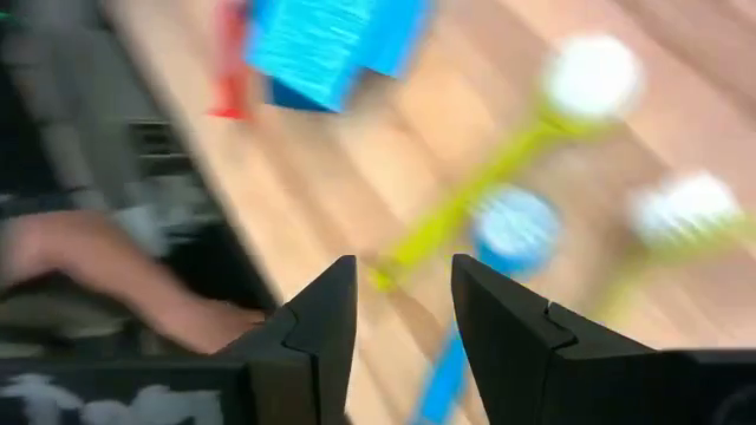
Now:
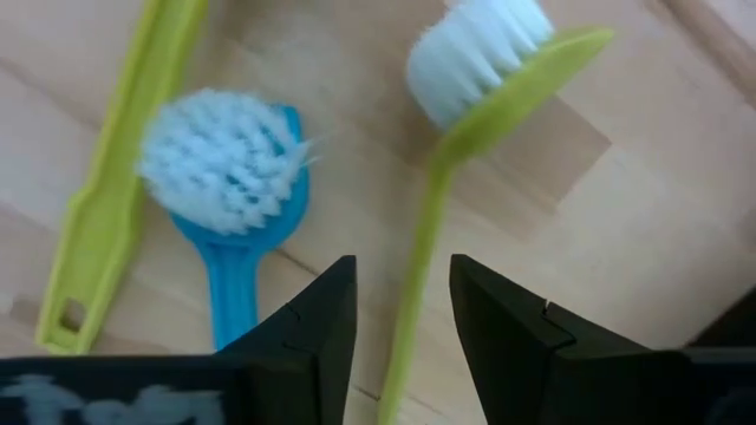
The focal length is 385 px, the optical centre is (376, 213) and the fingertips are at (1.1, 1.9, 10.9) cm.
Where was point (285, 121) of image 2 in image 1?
[548, 210]
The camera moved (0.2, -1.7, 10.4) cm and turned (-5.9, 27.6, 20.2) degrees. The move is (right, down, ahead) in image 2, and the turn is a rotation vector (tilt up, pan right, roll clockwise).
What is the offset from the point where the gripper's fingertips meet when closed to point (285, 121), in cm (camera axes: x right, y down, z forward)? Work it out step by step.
In image 1: (548, 210)
Lens distortion: small
Without the rotation = (548, 210) rotated by (5.9, -27.6, -20.2) degrees = (339, 148)
Parallax in x = 339 − 285 = 54 px
Pixels from centre = 339 − 376 = -37 px
Depth = (focal length × move right − pixels from centre × move ahead) / parallax = (385 × 0.2 − (-37) × 10.4) / 54 = (77 − (-384.8)) / 54 = 461.8 / 54 = 8.6 cm
Right of the camera = (x − centre x) × depth / focal length = (285 − 376) × 8.6 / 385 = -2.0 cm
Down from the camera = (y − centre y) × depth / focal length = (121 − 213) × 8.6 / 385 = -2.1 cm
Offset = (right, down, depth) − fingertips = (-2.0, -2.1, 8.6) − (1.1, 1.9, 10.9) = (-3.1, -4.0, -2.3) cm
Between the fingers? no
